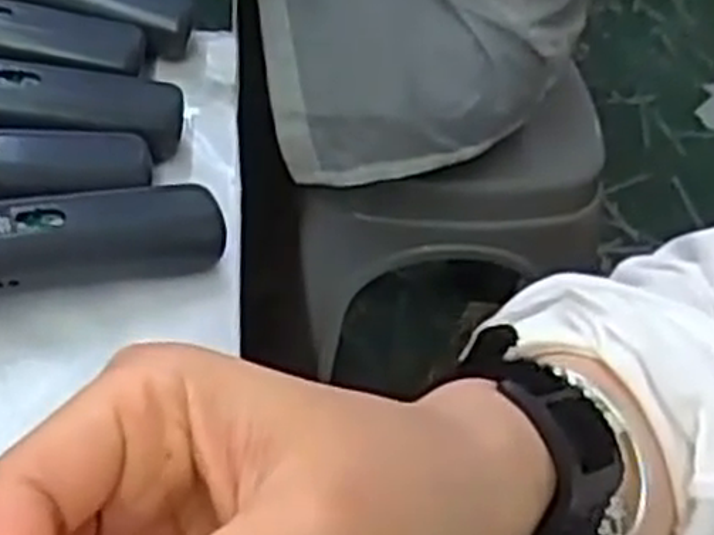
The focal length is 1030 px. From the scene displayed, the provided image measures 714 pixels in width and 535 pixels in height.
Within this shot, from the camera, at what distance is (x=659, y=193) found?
1.60 m

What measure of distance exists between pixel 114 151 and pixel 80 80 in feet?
0.16

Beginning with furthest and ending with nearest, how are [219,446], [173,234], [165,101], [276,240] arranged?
[276,240], [165,101], [173,234], [219,446]

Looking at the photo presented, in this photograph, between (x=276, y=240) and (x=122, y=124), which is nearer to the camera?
(x=122, y=124)

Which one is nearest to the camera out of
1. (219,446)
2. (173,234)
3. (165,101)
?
(219,446)

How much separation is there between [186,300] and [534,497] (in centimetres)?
20.7

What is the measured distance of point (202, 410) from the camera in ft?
0.65

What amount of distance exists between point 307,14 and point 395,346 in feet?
2.37

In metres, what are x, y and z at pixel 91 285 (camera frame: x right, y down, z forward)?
(-0.107, 0.008, 0.407)

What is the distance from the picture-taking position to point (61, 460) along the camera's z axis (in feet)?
0.60

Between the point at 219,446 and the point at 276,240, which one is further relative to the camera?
the point at 276,240

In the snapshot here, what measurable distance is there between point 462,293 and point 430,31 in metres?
0.67

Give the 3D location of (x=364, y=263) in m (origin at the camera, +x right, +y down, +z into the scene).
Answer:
(0.003, -0.005, 0.929)

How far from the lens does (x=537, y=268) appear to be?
0.96 metres

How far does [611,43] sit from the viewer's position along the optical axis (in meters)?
1.88

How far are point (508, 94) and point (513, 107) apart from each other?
1.5 centimetres

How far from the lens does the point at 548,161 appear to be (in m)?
0.89

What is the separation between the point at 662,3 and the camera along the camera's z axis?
6.433 feet

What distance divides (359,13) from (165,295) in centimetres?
37.6

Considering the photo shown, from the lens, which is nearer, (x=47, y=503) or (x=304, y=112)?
(x=47, y=503)

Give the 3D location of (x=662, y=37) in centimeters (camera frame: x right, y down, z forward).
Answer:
(52.1, -40.5, 187.6)

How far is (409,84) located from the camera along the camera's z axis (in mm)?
776

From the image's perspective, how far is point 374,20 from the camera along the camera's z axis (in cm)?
73.9
